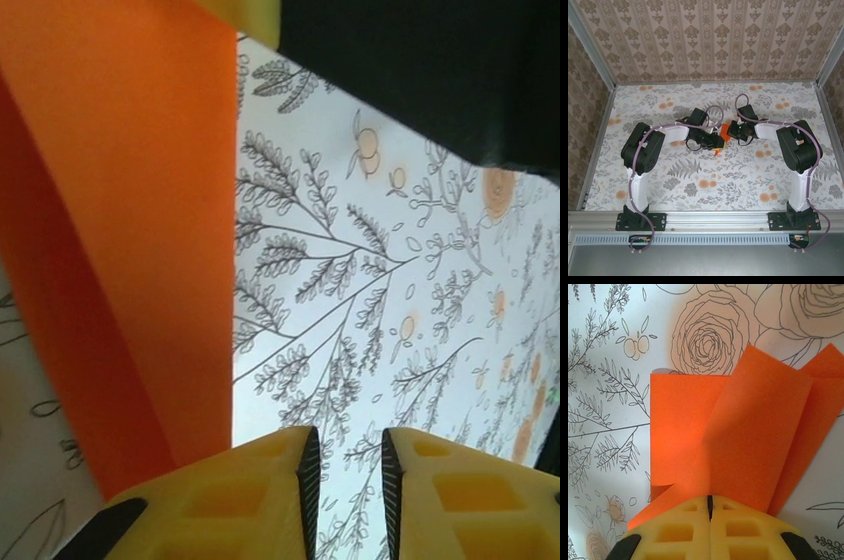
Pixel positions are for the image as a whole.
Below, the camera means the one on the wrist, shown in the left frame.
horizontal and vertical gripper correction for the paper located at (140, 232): Left: 3.9 cm / up: 4.3 cm
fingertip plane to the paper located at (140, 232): 0.9 cm
